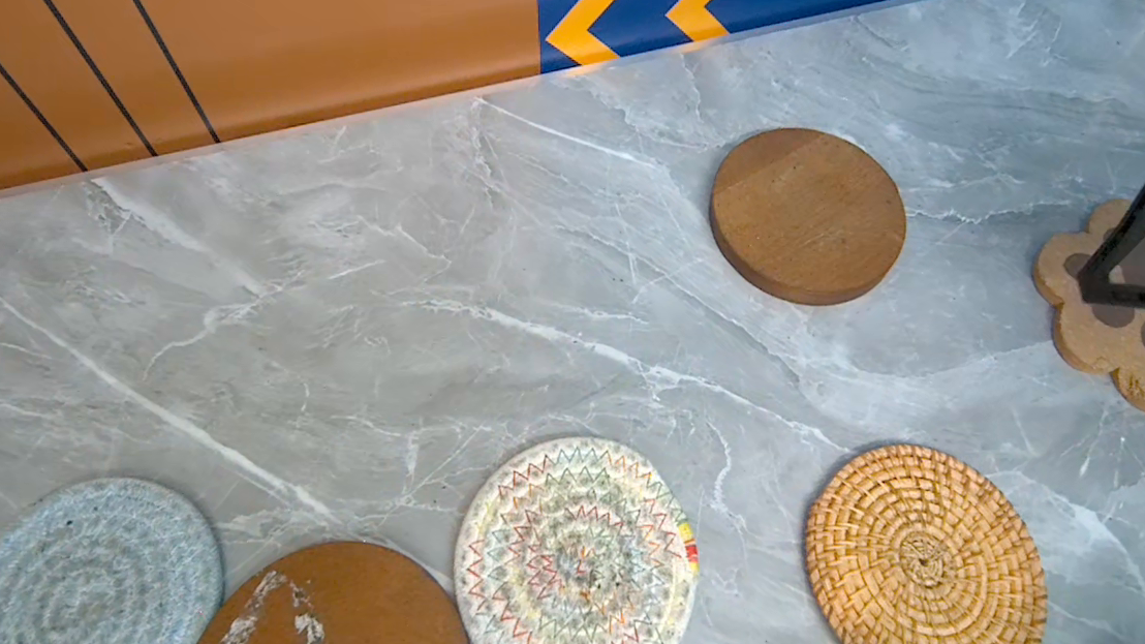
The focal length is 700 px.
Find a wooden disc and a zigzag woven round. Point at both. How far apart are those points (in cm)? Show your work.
Wooden disc: pixel (807, 215), depth ≈ 38.7 cm
Zigzag woven round: pixel (573, 559), depth ≈ 30.1 cm
Gap in the image plane ≈ 19.9 cm
Depth gap = 38.7 - 30.1 = 8.6 cm
Straight-line distance = √(gap in the image plane² + depth gap²) = √(19.9² + 8.6²) = 21.7 cm
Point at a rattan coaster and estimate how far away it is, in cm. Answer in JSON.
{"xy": [917, 539], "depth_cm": 31.7}
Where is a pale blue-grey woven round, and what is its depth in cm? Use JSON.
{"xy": [76, 616], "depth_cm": 27.8}
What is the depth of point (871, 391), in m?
0.353
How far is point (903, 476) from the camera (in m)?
0.329
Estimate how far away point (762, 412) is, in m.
0.344
